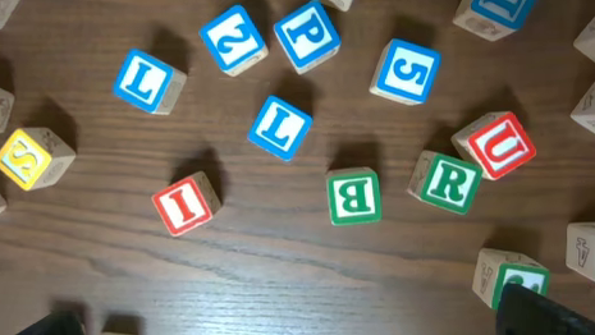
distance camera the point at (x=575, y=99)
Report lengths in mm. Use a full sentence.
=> The point at (x=575, y=99) is at a depth of 273 mm.
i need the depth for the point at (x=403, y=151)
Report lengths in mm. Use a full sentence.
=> Along the camera's viewing axis, the point at (x=403, y=151) is 279 mm out.
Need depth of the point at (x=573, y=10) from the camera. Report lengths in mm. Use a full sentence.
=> Measured from the camera, the point at (x=573, y=10) is 268 mm away.
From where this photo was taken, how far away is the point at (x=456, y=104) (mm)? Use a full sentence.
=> The point at (x=456, y=104) is at a depth of 275 mm.
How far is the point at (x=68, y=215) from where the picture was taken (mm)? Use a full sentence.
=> The depth at the point at (x=68, y=215) is 290 mm.
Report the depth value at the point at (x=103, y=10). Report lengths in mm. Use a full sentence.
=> The camera sees the point at (x=103, y=10) at a depth of 275 mm.
